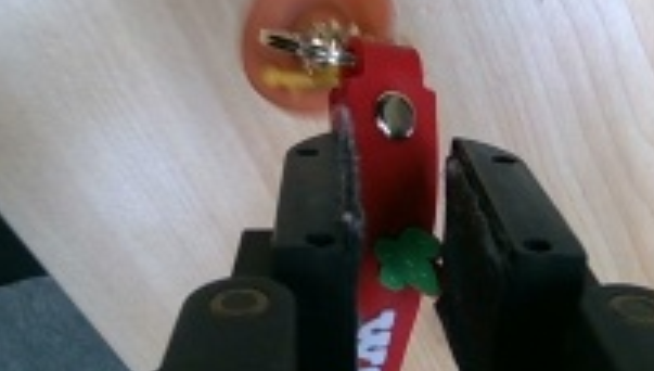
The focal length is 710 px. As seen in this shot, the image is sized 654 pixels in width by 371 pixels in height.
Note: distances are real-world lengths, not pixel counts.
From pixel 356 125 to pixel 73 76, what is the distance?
0.518 feet

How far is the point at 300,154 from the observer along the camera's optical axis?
0.361 feet

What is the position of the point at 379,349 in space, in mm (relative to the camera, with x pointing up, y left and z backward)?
(-28, -9, -123)

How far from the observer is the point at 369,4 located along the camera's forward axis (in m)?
0.246

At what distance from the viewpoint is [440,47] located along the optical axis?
26.2cm

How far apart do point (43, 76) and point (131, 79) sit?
0.095 feet

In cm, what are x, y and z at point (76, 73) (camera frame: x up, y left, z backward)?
(3.9, 8.6, -24.4)

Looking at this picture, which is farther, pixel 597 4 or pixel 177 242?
pixel 177 242

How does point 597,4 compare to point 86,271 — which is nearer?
point 597,4

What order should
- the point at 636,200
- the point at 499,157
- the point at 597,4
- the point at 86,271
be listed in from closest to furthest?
the point at 499,157 < the point at 597,4 < the point at 86,271 < the point at 636,200

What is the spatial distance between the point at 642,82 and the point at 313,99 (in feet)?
0.451

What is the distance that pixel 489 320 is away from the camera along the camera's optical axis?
0.266ft

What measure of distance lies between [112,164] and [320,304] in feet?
0.661

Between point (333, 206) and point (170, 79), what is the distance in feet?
0.580

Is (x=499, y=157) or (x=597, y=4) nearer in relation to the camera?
(x=499, y=157)

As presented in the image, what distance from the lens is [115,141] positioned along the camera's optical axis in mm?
259

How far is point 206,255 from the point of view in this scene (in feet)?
0.960

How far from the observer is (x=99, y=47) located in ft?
0.789

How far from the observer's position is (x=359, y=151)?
11.7cm

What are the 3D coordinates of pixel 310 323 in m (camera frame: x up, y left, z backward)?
(-0.016, 0.002, -0.081)

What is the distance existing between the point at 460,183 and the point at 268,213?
19.2cm

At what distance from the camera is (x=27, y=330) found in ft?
3.587

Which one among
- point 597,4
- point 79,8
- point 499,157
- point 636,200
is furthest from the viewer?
point 636,200
